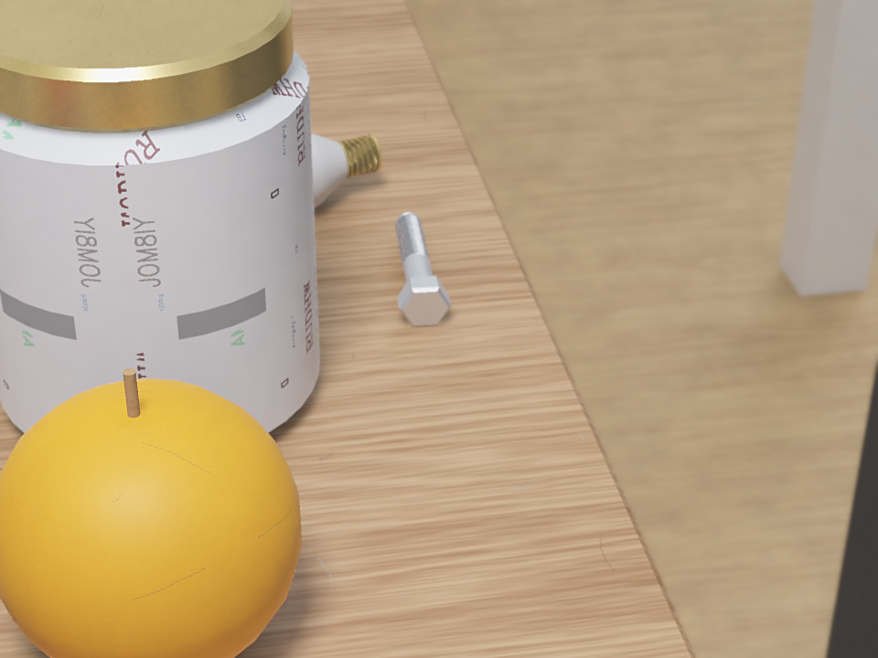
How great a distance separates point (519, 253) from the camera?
90.02 inches

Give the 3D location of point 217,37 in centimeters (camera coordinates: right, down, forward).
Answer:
(-4.8, -6.4, 37.7)

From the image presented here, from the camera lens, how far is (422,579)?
388 millimetres

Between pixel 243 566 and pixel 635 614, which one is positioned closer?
pixel 243 566

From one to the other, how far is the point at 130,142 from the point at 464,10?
2658 mm

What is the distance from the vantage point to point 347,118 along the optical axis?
1.917 feet

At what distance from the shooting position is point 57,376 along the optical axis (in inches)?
15.90

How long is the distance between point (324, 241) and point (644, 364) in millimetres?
1581

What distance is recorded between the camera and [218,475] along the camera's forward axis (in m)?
0.334

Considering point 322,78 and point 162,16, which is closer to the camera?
point 162,16

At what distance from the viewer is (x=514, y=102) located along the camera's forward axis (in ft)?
8.765

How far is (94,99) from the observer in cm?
36.5

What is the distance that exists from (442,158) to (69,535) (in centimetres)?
26.2

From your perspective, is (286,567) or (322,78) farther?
(322,78)

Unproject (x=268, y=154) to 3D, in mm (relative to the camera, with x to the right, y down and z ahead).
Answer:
(-38, -39, 387)

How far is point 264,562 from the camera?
1.112 feet

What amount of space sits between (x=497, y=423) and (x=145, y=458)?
0.421 feet
